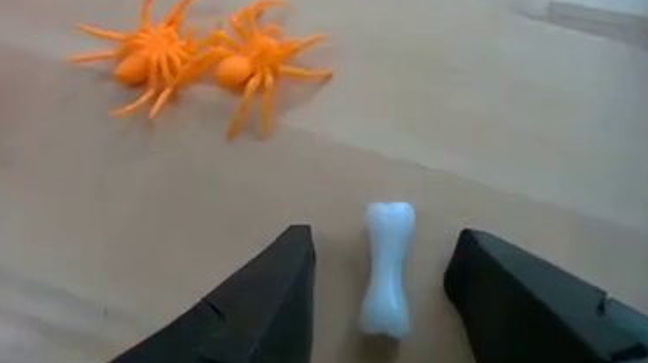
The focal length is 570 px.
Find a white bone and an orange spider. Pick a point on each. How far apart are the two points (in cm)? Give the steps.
White bone: pixel (385, 311), depth ≈ 9.7 cm
Orange spider: pixel (151, 54), depth ≈ 11.7 cm
Offset across the image ≈ 6.6 cm
Depth offset = 11.7 - 9.7 = 2.0 cm
Straight-line distance = sqrt(offset across the image^2 + depth offset^2) = sqrt(6.6^2 + 2.0^2) = 6.9 cm
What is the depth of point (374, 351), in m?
0.097
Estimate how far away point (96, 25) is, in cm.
12.2
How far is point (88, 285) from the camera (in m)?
0.101
